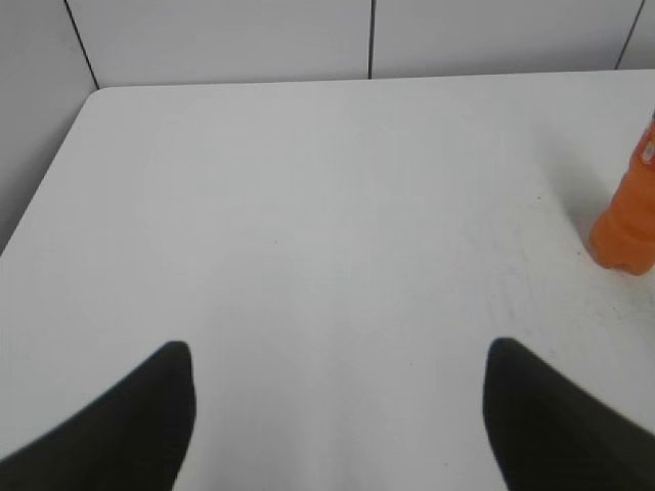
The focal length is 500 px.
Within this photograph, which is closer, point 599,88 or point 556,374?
point 556,374

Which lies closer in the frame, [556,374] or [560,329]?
[556,374]

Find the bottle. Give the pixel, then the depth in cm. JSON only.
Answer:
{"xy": [624, 234], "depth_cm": 42.6}

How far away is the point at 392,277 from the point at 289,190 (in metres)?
0.156

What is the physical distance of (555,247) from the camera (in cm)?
47.3

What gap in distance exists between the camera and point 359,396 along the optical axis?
376mm

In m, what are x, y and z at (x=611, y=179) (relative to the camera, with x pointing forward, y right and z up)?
(0.538, 0.300, 0.052)

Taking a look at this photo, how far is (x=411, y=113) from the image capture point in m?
0.637

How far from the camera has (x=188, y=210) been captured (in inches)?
20.36

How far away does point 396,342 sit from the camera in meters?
0.407

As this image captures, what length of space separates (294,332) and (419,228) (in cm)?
16.6

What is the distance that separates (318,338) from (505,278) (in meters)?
0.175

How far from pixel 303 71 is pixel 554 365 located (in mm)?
495

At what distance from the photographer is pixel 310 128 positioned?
24.23 inches

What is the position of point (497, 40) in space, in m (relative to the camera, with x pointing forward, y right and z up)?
(0.691, 0.232, 0.257)

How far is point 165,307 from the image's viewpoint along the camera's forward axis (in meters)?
0.434

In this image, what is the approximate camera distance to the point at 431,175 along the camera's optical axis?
549 millimetres

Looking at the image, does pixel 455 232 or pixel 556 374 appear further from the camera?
pixel 455 232
